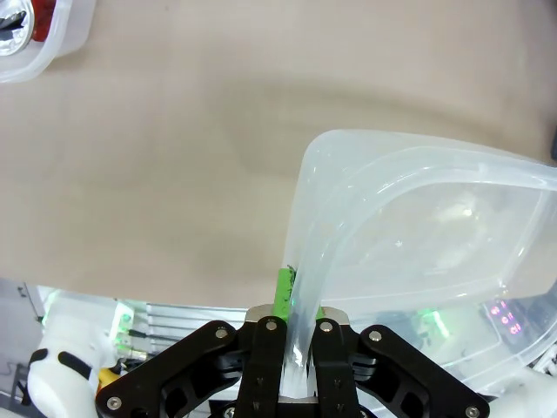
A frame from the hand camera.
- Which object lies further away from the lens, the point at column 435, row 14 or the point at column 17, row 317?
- The point at column 17, row 317.
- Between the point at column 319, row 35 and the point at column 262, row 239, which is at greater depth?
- The point at column 262, row 239.
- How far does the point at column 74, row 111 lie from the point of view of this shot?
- About 25.5 centimeters.
